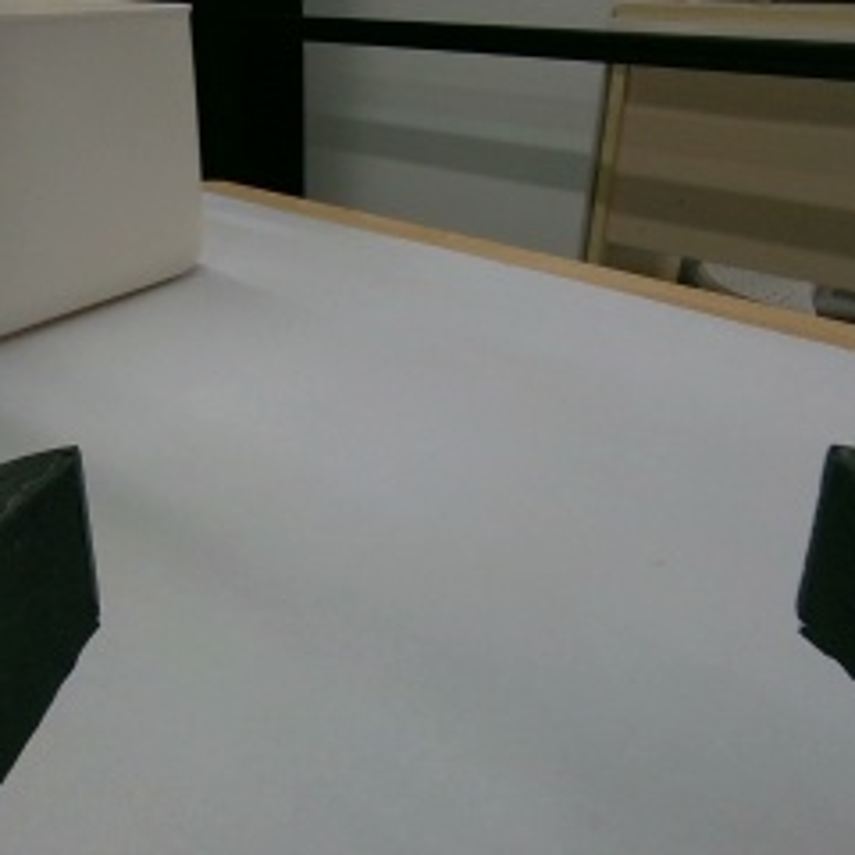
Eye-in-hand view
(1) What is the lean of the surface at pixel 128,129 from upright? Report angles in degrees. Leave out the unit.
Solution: 6
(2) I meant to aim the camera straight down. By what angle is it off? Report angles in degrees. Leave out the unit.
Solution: 60
